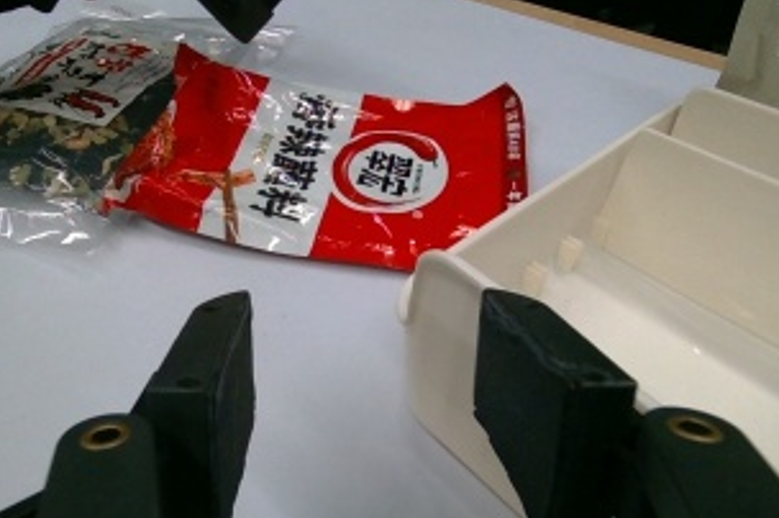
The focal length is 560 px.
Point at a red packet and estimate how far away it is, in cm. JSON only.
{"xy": [295, 170], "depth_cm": 31.0}
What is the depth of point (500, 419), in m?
0.09
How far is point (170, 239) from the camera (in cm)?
28.4
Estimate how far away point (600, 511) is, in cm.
7.6
